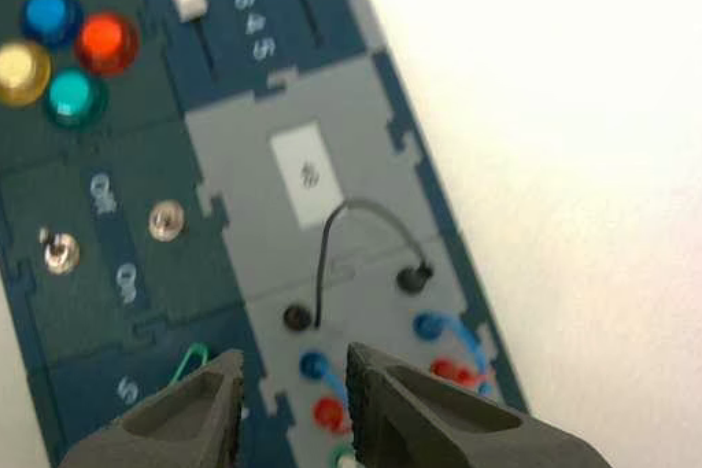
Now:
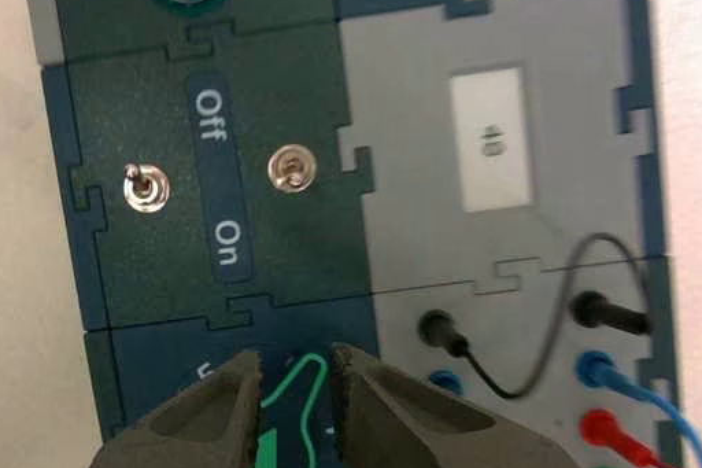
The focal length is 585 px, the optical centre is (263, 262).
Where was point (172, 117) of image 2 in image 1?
[74, 201]
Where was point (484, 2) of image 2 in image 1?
[281, 86]
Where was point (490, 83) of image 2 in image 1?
[297, 135]
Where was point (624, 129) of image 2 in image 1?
[399, 148]
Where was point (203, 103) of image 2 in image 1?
[96, 188]
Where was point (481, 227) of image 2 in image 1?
[314, 236]
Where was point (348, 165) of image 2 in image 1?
[207, 210]
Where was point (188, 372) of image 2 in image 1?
[112, 392]
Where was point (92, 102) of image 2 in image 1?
[16, 201]
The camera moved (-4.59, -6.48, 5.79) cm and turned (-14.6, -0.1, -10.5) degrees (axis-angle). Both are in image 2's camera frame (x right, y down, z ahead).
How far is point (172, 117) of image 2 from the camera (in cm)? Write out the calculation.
Same point in image 1: (74, 201)
Lens distortion: small
Without the rotation = (74, 201) rotated by (14.6, 0.1, 10.5) degrees = (91, 7)
Shift in y = 7 - 117 = -110 px
Pixels from centre = 7 - 262 = -255 px
Depth = (focal length * move down - pixels from centre * move ahead) / shift = (585 * (-6.48) - (-255) * 5.79) / (-110) = (-3790.8 - (-1476.45)) / (-110) = -2314.35 / (-110) = 21.0 cm
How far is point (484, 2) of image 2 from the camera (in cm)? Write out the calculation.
Same point in image 1: (281, 86)
Lens distortion: small
Without the rotation = (281, 86) rotated by (14.6, 0.1, 10.5) degrees = (335, -86)
Shift in x = 335 - 484 = -149 px
Pixels from centre = 335 - 263 = 72 px
Depth = (focal length * move right - pixels from centre * move ahead) / shift = (585 * (-4.59) - 72 * 5.79) / (-149) = (-2685.15 - 416.88) / (-149) = -3102.03 / (-149) = 20.8 cm
